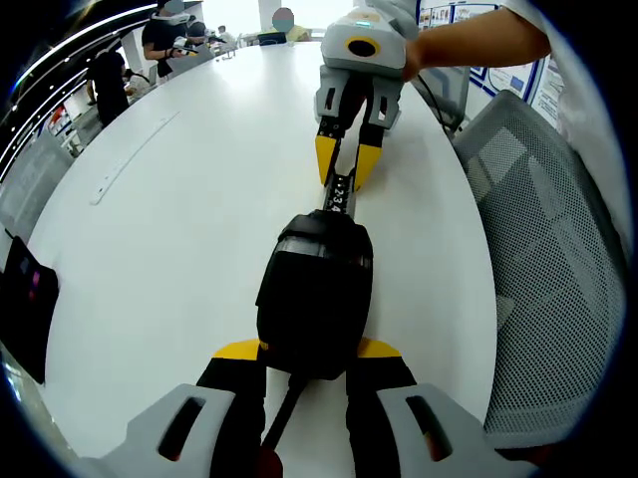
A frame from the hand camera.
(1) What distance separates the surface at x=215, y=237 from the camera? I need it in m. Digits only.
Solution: 0.186
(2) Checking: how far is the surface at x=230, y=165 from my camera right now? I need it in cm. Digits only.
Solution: 23.8
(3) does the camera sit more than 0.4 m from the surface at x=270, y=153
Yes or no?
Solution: no
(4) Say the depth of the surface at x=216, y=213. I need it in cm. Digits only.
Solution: 20.0
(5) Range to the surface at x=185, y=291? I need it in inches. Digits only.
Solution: 6.2
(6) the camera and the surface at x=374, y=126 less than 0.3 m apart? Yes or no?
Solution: yes
